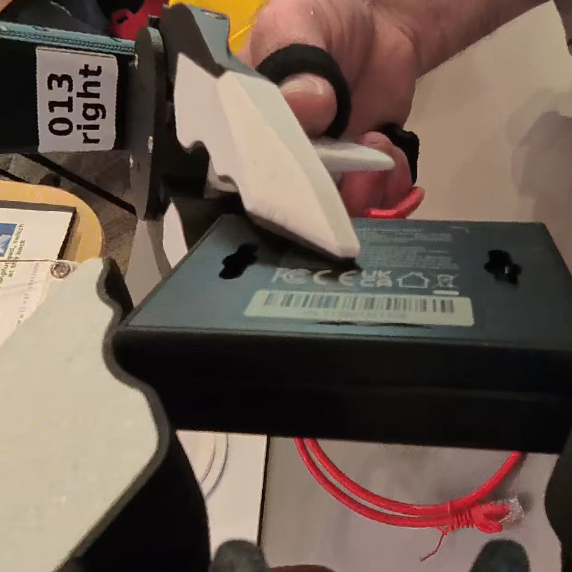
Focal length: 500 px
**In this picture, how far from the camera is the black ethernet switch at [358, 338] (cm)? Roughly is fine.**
Somewhere near 8 centimetres.

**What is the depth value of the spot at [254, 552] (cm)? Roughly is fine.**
The camera is 6 centimetres from the spot at [254, 552].

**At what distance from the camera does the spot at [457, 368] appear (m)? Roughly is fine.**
It's 0.08 metres away.

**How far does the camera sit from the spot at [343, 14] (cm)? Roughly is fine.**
It's 18 centimetres away.

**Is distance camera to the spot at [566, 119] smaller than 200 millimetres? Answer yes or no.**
no

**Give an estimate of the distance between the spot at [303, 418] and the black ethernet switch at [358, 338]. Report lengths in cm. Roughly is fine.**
About 2 centimetres.

